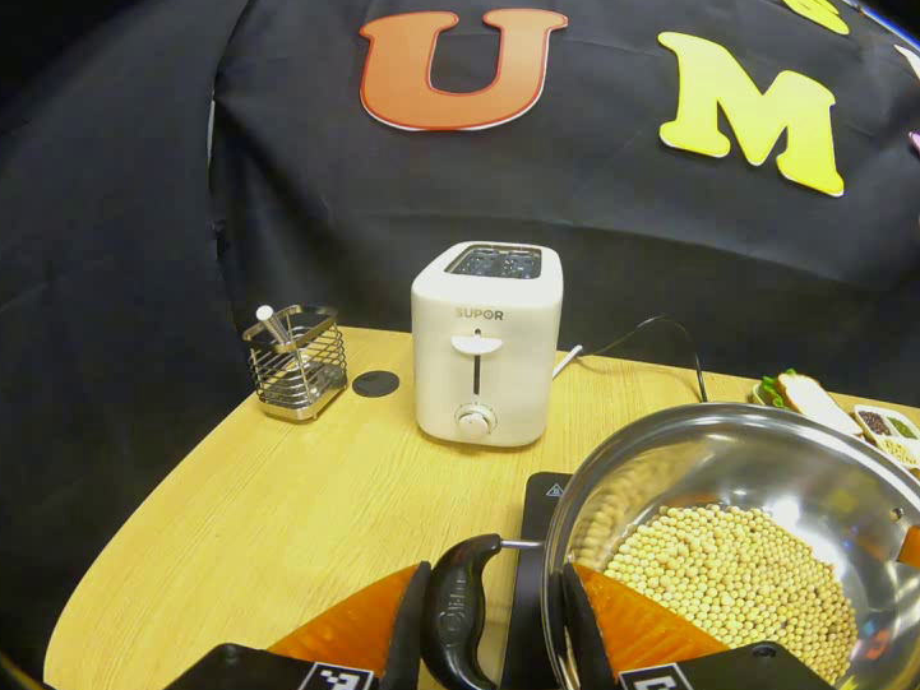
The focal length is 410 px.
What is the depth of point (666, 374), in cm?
52.8
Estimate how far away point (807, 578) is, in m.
0.178
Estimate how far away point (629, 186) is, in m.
0.497
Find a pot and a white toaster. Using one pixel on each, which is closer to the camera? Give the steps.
Pot: pixel (735, 454), depth ≈ 22.7 cm
White toaster: pixel (486, 295), depth ≈ 27.7 cm
Compare the depths: 22.7 < 27.7
Answer: pot
